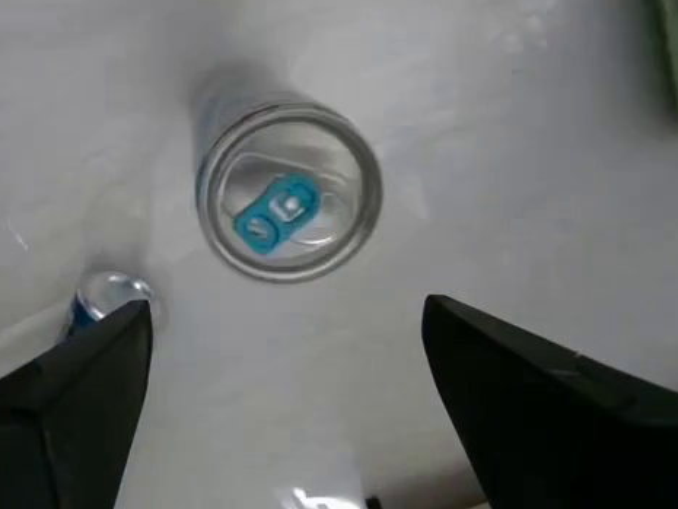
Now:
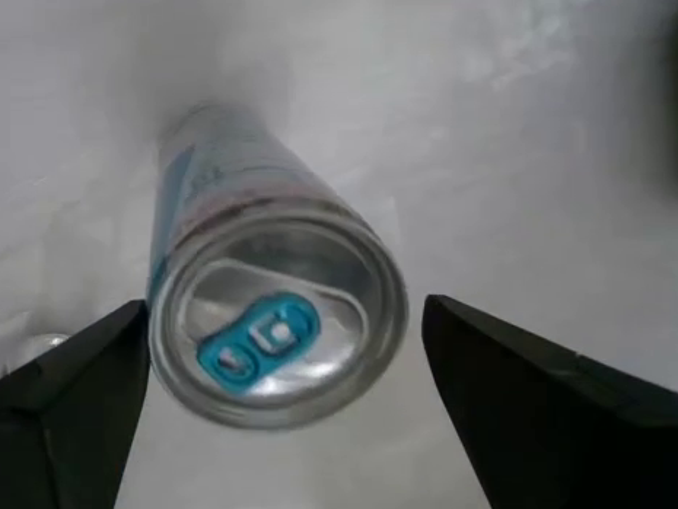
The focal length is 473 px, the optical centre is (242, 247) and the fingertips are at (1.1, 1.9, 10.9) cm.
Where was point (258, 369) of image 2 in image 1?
[278, 235]
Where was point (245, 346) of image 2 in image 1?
[267, 216]
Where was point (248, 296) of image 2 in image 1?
[266, 179]
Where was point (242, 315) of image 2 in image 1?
[263, 193]
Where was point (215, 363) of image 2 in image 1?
[247, 231]
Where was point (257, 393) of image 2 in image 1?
[279, 254]
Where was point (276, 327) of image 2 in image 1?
[288, 200]
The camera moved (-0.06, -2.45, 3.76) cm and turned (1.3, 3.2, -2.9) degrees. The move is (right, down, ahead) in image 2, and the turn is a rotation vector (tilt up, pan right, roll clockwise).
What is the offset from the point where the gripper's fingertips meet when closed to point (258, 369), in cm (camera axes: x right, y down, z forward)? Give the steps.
Same point in image 1: (278, 235)
Lens distortion: small
Corrected for the turn = (278, 235) rotated by (-1.3, -3.2, 2.9) degrees = (252, 247)
Disparity in y = 247 - 369 = -122 px
Pixels from centre = 247 - 247 = 0 px
Depth = (focal length · move down - pixels from centre · move ahead) / disparity = (473 · (-2.45) - 0 · 3.76) / (-122) = (-1158.85 - 0) / (-122) = -1158.85 / (-122) = 9.5 cm
Right of the camera = (x - centre x) · depth / focal length = (258 - 242) · 9.5 / 473 = 0.3 cm
Down from the camera = (y - centre y) · depth / focal length = (369 - 247) · 9.5 / 473 = 2.5 cm
Offset = (right, down, depth) - fingertips = (0.3, 2.5, 9.5) - (1.1, 1.9, 10.9) = (-0.8, 0.6, -1.4) cm
Between the fingers? yes
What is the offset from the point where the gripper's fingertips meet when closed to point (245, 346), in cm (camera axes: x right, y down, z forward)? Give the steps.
Same point in image 1: (267, 216)
Lens distortion: small
Corrected for the turn = (267, 216) rotated by (-1.3, -3.2, 2.9) degrees = (242, 227)
Disparity in y = 227 - 346 = -119 px
Pixels from centre = 227 - 247 = -20 px
Depth = (focal length · move down - pixels from centre · move ahead) / disparity = (473 · (-2.45) - (-20) · 3.76) / (-119) = (-1158.85 - (-75.2)) / (-119) = -1083.65 / (-119) = 9.1 cm
Right of the camera = (x - centre x) · depth / focal length = (245 - 242) · 9.1 / 473 = 0.1 cm
Down from the camera = (y - centre y) · depth / focal length = (346 - 247) · 9.1 / 473 = 1.9 cm
Offset = (right, down, depth) - fingertips = (0.1, 1.9, 9.1) - (1.1, 1.9, 10.9) = (-1.0, 0.0, -1.8) cm
Between the fingers? yes
